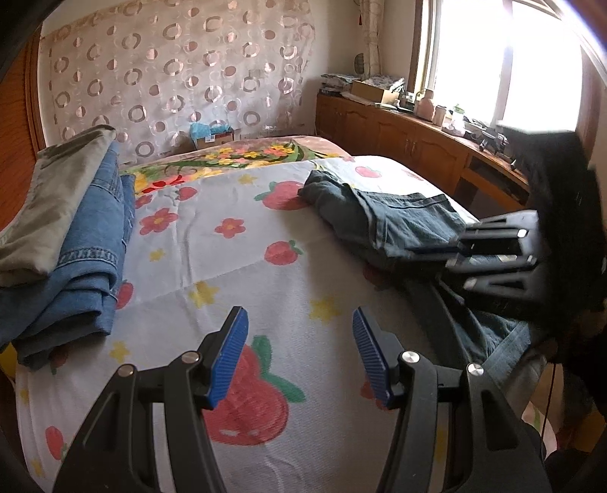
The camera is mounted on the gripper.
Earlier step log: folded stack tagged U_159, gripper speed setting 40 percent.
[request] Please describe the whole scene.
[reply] A bed with a printed sheet stands in a room, with folded clothes stacked on the left and a denim garment spread out on the right. Black gripper jaws with blue pads reach in from the bottom, and another black gripper is on the right. A patterned curtain hangs behind the bed, and a wooden cabinet with items on top runs below a bright window.
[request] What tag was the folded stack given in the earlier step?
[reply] The folded stack was tagged U_159.
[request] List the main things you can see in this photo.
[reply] Bed, folded clothes, denim garment, wooden cabinet, window, curtain, grippers
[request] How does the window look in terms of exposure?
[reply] The window is overexposed and appears almost pure white.
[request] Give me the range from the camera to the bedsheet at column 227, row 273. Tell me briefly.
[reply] About 203 mm from the camera.
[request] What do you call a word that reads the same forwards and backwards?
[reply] A word that reads the same in both directions is called a palindrome.
